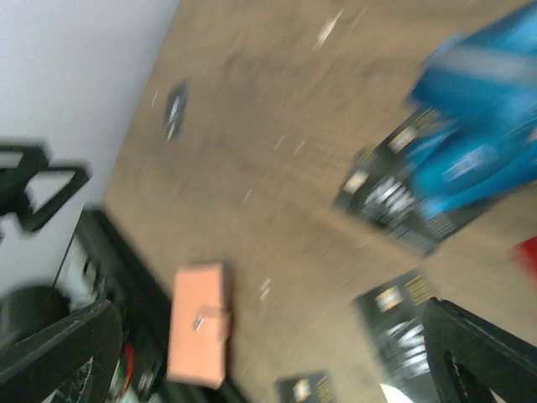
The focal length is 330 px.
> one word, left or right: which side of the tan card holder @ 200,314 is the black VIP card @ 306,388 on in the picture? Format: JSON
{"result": "right"}
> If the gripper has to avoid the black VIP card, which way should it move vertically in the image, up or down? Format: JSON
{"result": "up"}
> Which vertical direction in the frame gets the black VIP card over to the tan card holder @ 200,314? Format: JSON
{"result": "up"}
